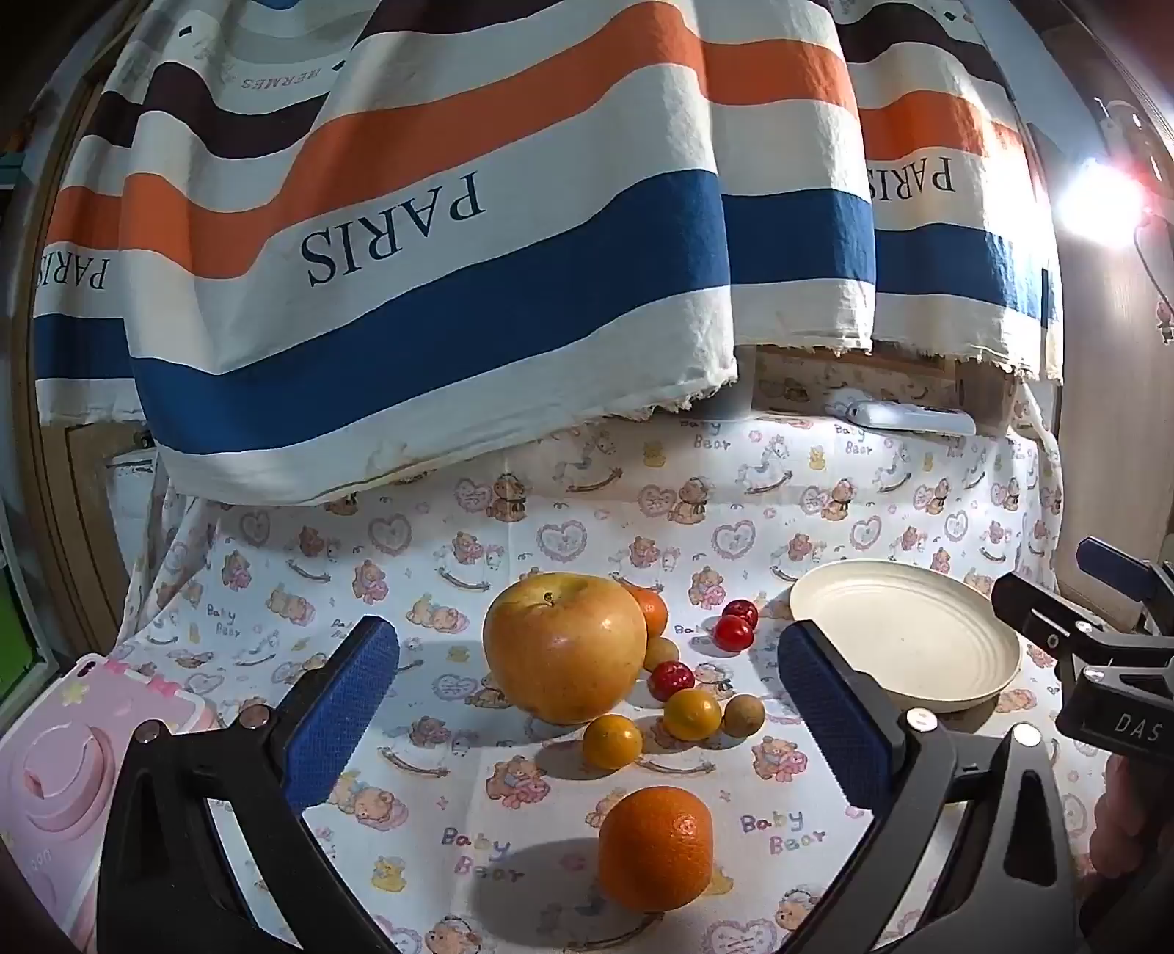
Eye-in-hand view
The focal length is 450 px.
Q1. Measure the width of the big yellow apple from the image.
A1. 7.9 centimetres.

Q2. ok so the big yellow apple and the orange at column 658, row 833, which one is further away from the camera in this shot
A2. The big yellow apple.

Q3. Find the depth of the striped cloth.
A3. 21.9 centimetres.

